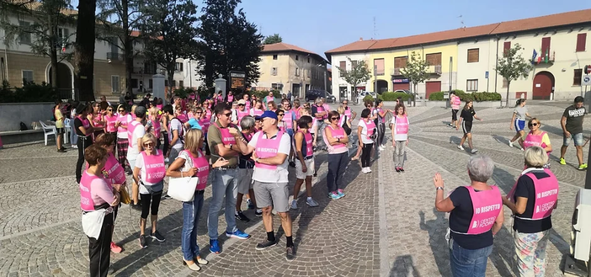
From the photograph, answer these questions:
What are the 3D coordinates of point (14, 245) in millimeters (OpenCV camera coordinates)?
(-3899, 1485, 4883)

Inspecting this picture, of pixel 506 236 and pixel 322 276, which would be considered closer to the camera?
pixel 322 276

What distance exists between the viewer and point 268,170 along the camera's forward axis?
180 inches

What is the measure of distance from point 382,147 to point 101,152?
35.4 ft

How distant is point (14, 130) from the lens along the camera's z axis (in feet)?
47.8

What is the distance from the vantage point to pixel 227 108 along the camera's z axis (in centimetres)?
511

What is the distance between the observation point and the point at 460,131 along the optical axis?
16.9m

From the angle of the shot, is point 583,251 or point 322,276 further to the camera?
point 322,276

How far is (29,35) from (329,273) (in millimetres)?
41494

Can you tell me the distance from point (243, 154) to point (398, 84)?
49704mm

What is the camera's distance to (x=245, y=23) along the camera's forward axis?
35.1m

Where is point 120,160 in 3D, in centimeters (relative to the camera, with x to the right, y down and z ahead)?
(-426, 53, 858)

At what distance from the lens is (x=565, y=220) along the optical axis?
5621 millimetres

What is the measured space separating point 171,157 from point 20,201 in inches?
117

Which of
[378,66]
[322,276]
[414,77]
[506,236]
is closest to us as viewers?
[322,276]

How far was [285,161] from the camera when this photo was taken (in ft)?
15.3

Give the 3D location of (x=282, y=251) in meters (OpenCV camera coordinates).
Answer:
(-0.18, 1.55, 4.84)

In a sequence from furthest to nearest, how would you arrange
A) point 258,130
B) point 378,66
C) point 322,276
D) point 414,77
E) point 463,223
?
1. point 378,66
2. point 414,77
3. point 258,130
4. point 322,276
5. point 463,223

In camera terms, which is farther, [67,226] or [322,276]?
[67,226]

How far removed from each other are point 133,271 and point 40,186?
5.31 m

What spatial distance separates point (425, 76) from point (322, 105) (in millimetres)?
27818

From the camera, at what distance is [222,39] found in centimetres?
3375

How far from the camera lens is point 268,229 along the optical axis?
4.89m
